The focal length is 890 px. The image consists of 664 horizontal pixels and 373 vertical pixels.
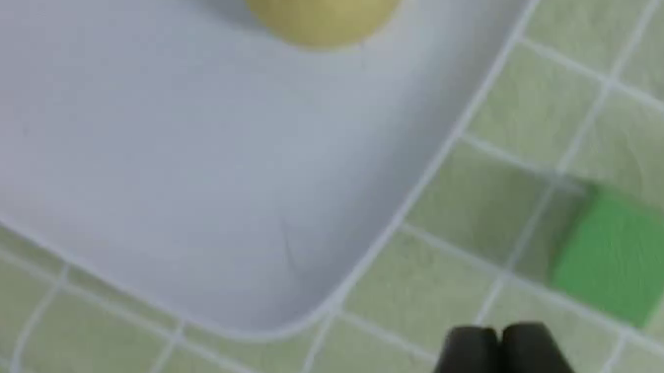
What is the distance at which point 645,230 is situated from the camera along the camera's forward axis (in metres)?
0.267

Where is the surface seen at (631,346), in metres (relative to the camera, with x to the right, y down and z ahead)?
(0.105, 0.057, 0.306)

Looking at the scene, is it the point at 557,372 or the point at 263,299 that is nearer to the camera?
the point at 557,372

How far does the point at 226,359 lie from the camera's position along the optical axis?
1.122ft

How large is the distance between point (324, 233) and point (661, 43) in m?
0.133

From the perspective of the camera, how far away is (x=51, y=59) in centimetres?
33.5

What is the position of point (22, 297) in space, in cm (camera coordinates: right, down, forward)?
(-11.4, 4.1, 35.7)

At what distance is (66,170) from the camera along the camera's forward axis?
33.8 cm

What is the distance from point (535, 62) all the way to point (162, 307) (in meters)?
0.153

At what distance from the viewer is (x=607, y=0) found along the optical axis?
0.293 meters

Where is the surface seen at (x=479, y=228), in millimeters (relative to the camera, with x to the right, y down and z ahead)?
(52, 15, 314)

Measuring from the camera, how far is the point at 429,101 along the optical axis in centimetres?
30.1

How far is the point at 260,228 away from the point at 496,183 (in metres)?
0.085

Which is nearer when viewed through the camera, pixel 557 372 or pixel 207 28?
pixel 557 372

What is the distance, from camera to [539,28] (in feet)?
0.983

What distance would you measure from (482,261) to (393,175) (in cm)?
4.6

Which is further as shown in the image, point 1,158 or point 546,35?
point 1,158

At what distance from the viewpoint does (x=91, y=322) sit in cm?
35.2

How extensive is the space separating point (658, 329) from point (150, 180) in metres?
0.187

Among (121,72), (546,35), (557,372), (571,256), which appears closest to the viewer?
(557,372)

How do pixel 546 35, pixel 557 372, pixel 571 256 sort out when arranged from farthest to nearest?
pixel 546 35
pixel 571 256
pixel 557 372

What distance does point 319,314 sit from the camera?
0.304 meters

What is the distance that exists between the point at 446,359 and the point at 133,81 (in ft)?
0.807
